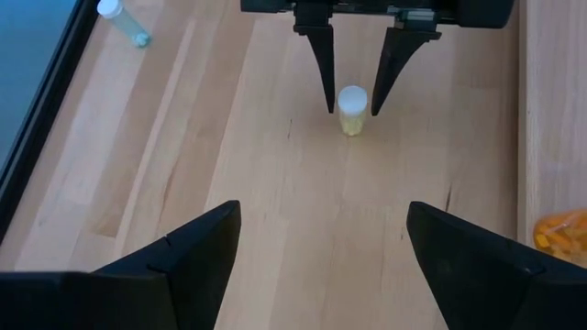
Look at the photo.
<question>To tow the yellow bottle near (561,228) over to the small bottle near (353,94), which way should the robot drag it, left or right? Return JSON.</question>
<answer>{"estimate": "left"}</answer>
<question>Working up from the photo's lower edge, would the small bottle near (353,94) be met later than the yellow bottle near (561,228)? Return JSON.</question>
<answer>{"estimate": "yes"}</answer>
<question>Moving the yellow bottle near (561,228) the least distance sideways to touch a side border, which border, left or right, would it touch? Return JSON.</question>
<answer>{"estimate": "right"}</answer>
